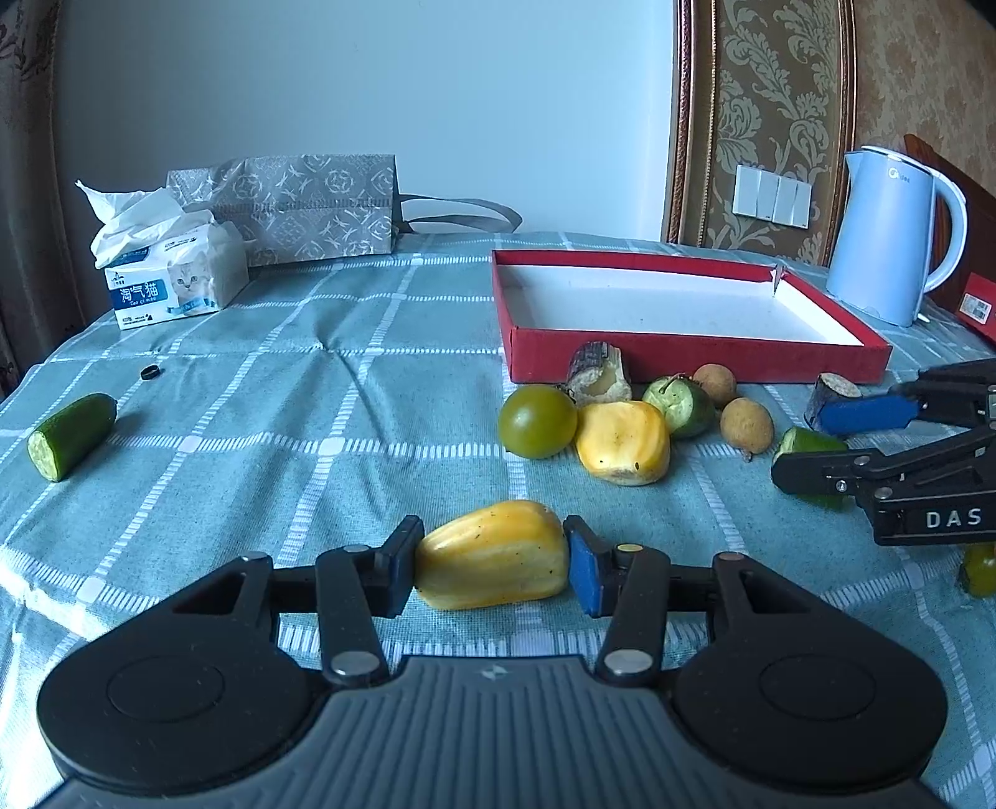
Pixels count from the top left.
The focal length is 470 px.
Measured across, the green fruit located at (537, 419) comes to 0.04 m.
